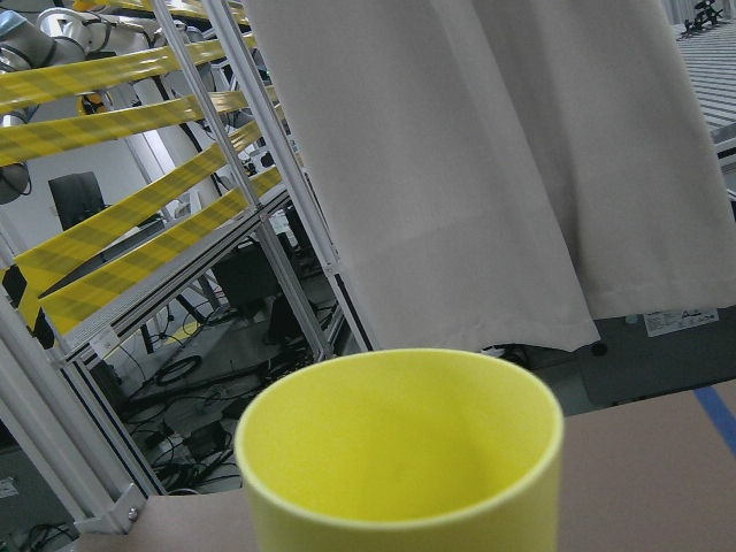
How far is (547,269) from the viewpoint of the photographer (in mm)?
812

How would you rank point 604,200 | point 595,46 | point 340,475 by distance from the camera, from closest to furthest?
point 340,475 → point 595,46 → point 604,200

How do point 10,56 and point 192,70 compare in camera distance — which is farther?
point 192,70

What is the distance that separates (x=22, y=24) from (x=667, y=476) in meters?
1.79

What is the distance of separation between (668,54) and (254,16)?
0.58m

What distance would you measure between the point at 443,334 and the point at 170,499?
24.72 inches

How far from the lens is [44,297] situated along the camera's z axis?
1151 millimetres

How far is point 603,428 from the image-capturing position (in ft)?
0.98

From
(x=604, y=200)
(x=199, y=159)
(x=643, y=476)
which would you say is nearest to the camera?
(x=643, y=476)

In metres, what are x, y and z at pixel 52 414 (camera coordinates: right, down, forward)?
(-0.201, 0.087, 0.338)

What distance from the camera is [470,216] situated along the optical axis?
2.810 ft

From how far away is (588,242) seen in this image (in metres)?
0.83

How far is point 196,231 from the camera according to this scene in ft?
5.90

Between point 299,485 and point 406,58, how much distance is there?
0.77 metres

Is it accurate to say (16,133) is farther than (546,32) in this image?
Yes

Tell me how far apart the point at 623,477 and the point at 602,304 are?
26.47 inches

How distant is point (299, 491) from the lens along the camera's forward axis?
137 millimetres

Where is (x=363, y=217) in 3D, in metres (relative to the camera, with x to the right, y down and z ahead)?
(-0.007, -0.100, 0.888)

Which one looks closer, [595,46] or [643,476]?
[643,476]

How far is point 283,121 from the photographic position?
35.83 inches

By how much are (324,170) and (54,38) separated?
1.23 m

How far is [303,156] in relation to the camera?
2.868 feet

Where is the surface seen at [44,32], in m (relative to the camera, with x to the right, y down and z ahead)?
(-0.929, -0.705, 1.522)
